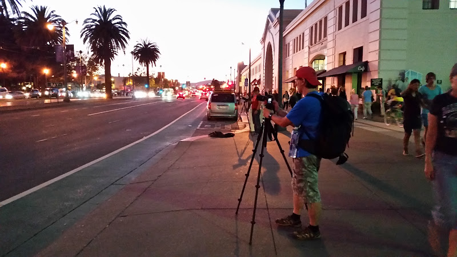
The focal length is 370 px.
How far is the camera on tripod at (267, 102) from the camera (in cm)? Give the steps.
Edges: (256, 99), (274, 99)
Actual size ≈ 19.6 cm
Apparent size = 274 - 256 = 18 px
Distance from the camera = focal length * actual size / apparent size = 370 * 19.6 / 18 = 402.9 cm
